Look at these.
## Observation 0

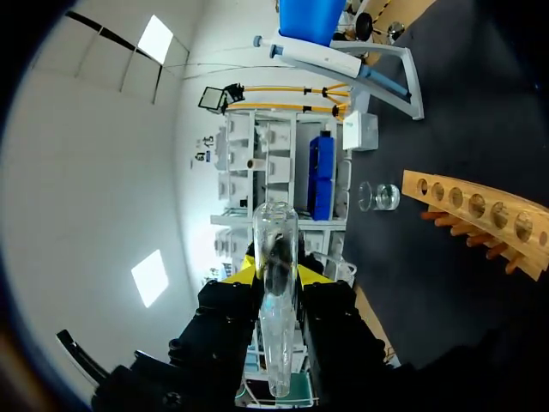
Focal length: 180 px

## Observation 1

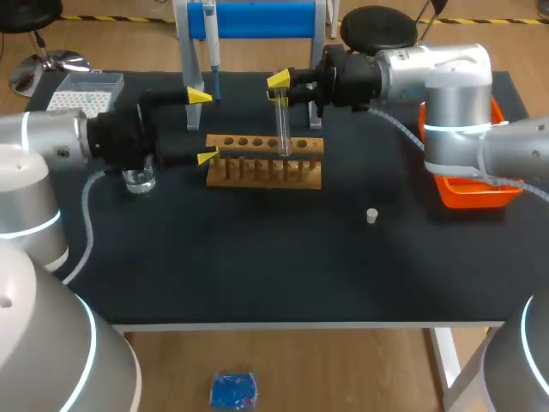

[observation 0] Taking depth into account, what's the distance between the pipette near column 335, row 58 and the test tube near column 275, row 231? That's roughly 0.22 m.
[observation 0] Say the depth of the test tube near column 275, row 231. 0.10 m.
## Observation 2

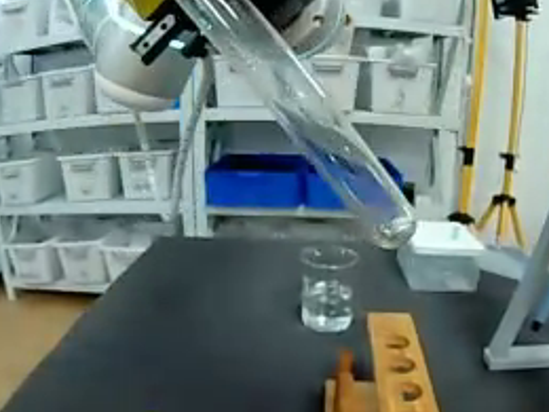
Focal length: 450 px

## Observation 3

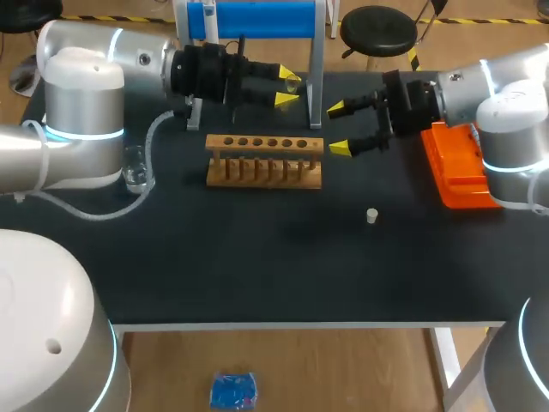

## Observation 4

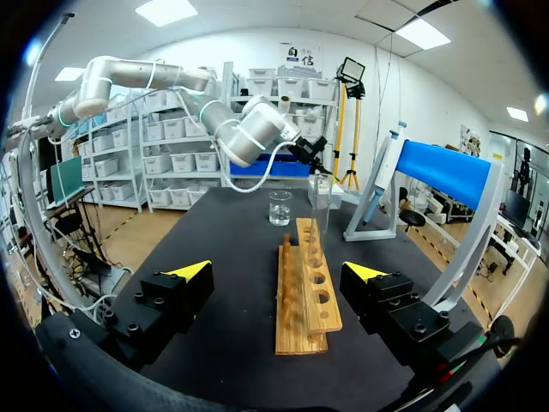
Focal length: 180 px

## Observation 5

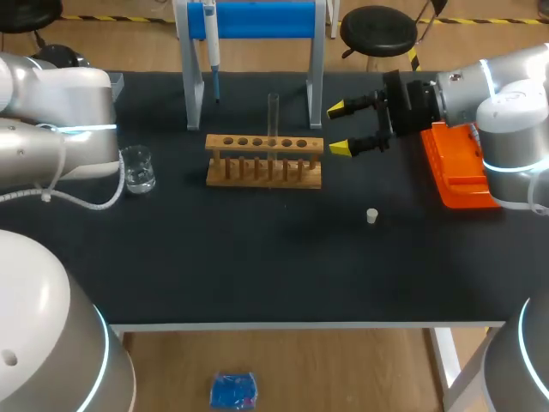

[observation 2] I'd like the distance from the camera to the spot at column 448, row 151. 2.26 m.
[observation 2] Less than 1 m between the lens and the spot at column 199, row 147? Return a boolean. false
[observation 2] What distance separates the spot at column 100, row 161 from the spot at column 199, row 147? Roughly 0.52 m in a straight line.
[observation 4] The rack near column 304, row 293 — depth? Roughly 0.19 m.
